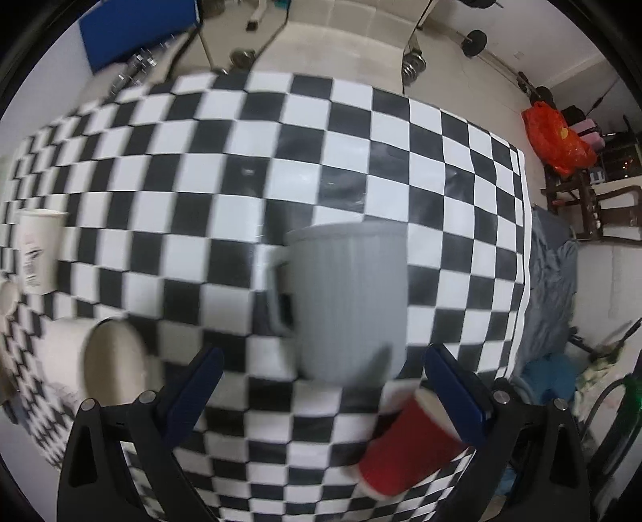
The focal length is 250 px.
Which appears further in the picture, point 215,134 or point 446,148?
point 446,148

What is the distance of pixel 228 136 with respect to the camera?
181 mm

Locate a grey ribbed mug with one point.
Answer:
[349,301]

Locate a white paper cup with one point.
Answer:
(36, 249)

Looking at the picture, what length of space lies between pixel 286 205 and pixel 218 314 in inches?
4.11

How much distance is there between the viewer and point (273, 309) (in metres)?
0.197

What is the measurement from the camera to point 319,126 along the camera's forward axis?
0.656ft

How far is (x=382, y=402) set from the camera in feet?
0.743

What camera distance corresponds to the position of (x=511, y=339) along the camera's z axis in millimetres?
270

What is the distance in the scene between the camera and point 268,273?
196 millimetres

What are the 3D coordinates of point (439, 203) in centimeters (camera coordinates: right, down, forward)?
(12.2, -7.2, 23.3)

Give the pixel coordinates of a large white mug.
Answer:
(100, 361)

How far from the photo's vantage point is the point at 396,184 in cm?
22.1

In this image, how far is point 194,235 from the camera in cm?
17.9

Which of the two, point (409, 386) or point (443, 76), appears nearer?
point (409, 386)

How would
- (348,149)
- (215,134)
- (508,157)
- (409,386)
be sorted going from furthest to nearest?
(508,157) → (409,386) → (348,149) → (215,134)

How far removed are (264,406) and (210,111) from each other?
27.4cm

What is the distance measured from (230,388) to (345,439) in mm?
132

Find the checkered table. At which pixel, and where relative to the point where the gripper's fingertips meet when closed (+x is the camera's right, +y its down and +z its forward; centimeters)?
(281, 133), offset (-3.6, -15.7, 6.2)

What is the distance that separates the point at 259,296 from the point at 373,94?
0.235m

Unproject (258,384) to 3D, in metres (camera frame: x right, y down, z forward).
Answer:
(-0.056, 0.097, 0.196)
